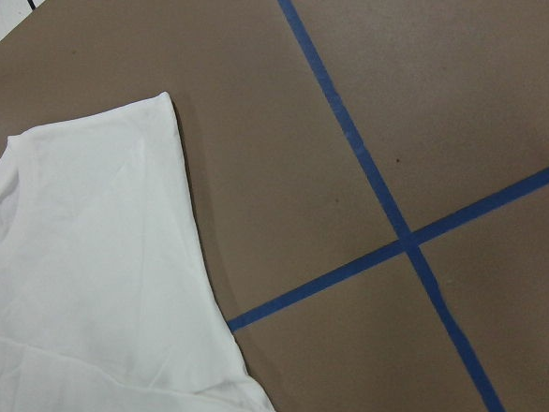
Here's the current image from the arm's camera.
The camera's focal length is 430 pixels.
### Report the depth value at pixel (34, 269).
A: 17.8 inches
B: 8.5 inches
A

### From the camera's point of view, is pixel (226, 232) or pixel (528, 309) farther away?
A: pixel (226, 232)
B: pixel (528, 309)
A

### Tell me how far it is between pixel (196, 33) and pixel (371, 314).
A: 7.1 inches
B: 18.4 inches
C: 11.4 inches
C

### So how far away from us is pixel (371, 314) in this picture?
A: 17.9 inches
B: 25.4 inches
C: 12.6 inches
D: 36.0 inches
C

### How far away does pixel (196, 33) sit from the point where this was shot?
A: 15.8 inches
B: 32.5 inches
A

### what depth is pixel (212, 264) at
A: 14.8 inches
B: 26.7 inches
A

### Give me the depth of pixel (130, 120).
A: 16.5 inches
B: 32.3 inches
C: 62.9 inches
A

